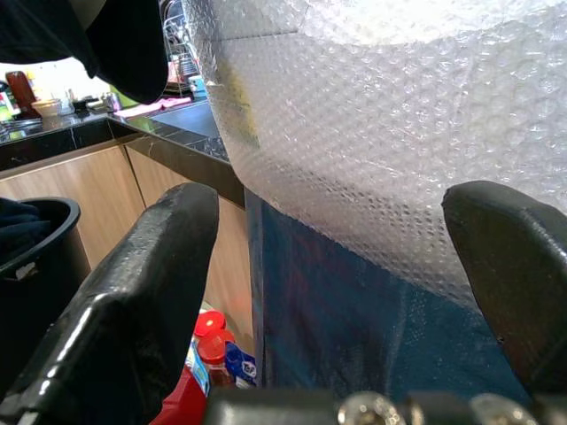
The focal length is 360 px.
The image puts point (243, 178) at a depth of 13.7 in.
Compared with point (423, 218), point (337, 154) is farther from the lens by 1.2 in.
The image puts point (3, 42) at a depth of 11.3 in.
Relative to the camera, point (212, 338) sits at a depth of 34.8 in.
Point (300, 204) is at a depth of 10.8 in.
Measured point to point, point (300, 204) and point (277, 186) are 1.2 in apart.
